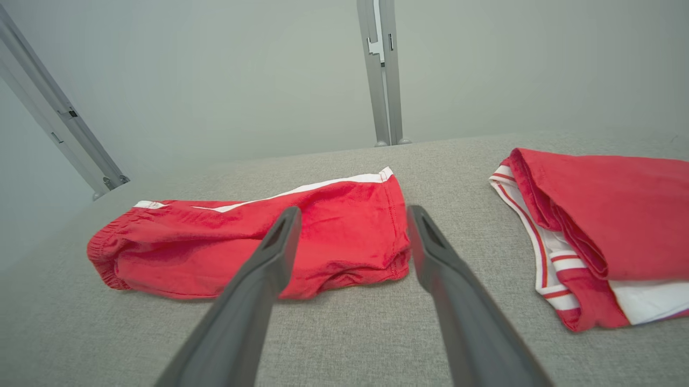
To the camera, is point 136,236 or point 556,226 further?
point 136,236

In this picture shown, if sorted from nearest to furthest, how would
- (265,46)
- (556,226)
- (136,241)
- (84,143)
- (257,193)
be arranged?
(556,226) → (136,241) → (257,193) → (265,46) → (84,143)

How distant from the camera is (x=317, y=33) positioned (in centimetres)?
62.3

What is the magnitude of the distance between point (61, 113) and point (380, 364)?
3.771ft

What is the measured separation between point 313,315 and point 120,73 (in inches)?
36.56

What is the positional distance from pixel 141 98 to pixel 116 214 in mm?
528

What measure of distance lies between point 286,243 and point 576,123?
84.7 cm

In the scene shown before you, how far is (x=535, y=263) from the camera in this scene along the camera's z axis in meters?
0.217

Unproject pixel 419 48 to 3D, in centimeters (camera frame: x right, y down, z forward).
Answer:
(17.6, -33.4, 60.9)

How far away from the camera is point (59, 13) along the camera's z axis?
660mm

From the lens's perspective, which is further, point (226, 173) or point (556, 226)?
point (226, 173)

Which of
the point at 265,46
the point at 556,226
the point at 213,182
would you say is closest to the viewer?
the point at 556,226

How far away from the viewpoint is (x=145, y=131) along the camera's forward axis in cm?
85.5

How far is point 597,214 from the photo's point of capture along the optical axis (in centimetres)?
20.1

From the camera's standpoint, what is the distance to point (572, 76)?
59.0 centimetres

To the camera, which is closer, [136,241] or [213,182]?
[136,241]

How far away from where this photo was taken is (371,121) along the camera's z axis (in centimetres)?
73.1

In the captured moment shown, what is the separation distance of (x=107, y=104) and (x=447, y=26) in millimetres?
1003

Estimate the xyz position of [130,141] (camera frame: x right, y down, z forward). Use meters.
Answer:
(-0.724, -0.175, 0.884)

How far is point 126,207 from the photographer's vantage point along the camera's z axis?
453mm

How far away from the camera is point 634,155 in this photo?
31.1 centimetres

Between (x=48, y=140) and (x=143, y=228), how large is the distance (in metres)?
0.847

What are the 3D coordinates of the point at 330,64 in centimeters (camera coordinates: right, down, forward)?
(-3.2, -31.8, 66.0)
